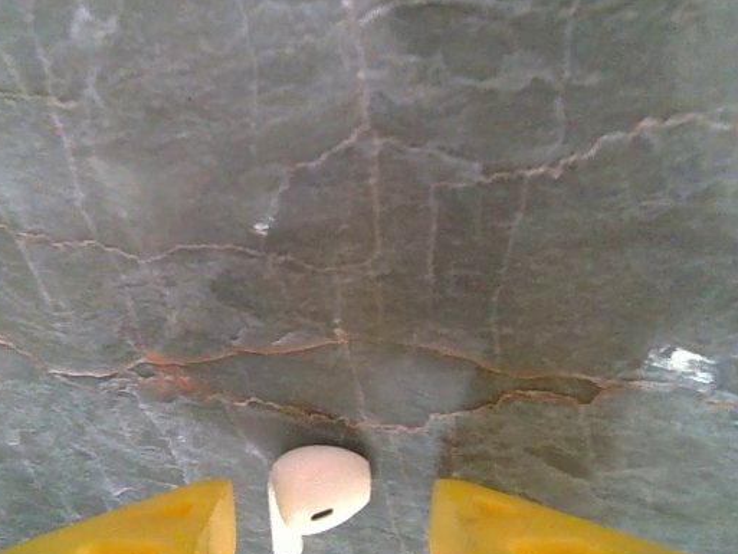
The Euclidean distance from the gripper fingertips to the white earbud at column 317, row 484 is 5 mm.
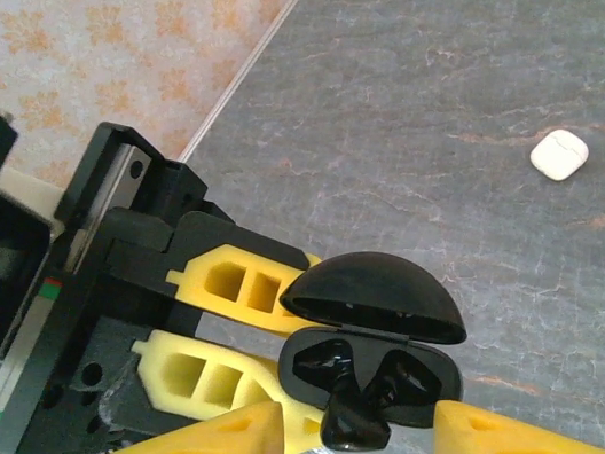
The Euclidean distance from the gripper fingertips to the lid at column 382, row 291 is 29 mm.
